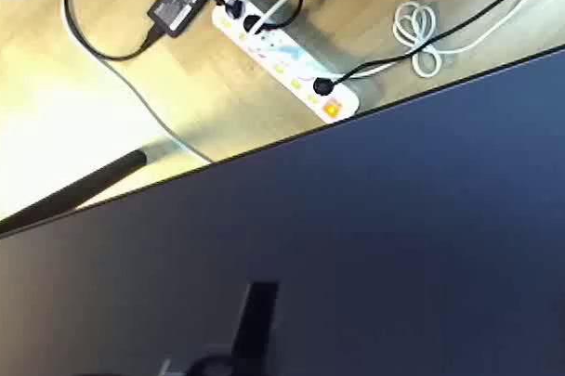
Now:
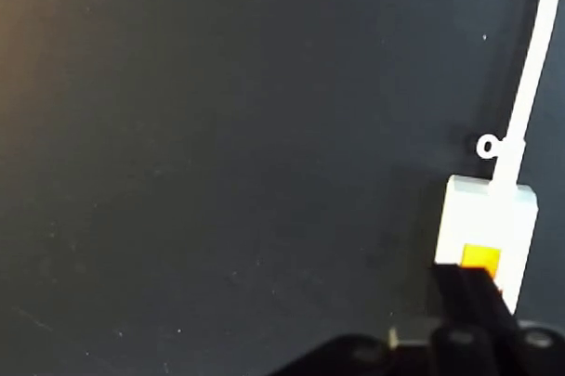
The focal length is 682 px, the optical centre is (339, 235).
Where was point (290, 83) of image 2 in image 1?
[472, 270]
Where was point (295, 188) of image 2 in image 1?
[496, 332]
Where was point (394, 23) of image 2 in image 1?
[529, 212]
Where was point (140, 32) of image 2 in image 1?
[363, 274]
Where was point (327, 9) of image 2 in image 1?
[482, 219]
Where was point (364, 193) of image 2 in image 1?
[545, 320]
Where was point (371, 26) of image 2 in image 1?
[514, 219]
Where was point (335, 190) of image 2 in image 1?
[524, 325]
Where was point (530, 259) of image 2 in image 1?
out of view
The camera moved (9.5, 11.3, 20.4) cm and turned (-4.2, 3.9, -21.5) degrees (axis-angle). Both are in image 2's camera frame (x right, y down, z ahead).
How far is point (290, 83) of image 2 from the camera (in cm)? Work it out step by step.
Same point in image 1: (472, 270)
Lens distortion: small
Corrected for the turn = (472, 270) rotated by (4.2, -3.9, 21.5) degrees = (413, 258)
Parallax in y = 258 - 83 = 175 px
Pixels from centre = 258 - 235 = 23 px
Depth = (focal length × move down - pixels from centre × move ahead) / parallax = (682 × 11.3 - 23 × 20.4) / 175 = (7706.6 - 469.2) / 175 = 7237.4 / 175 = 41.4 cm
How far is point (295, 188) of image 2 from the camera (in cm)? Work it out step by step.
Same point in image 1: (496, 332)
Lens distortion: small
Corrected for the turn = (496, 332) rotated by (4.2, -3.9, 21.5) degrees = (411, 323)
Parallax in y = 323 - 188 = 135 px
Pixels from centre = 323 - 235 = 88 px
Depth = (focal length × move down - pixels from centre × move ahead) / parallax = (682 × 11.3 - 88 × 20.4) / 135 = (7706.6 - 1795.2) / 135 = 5911.4 / 135 = 43.8 cm
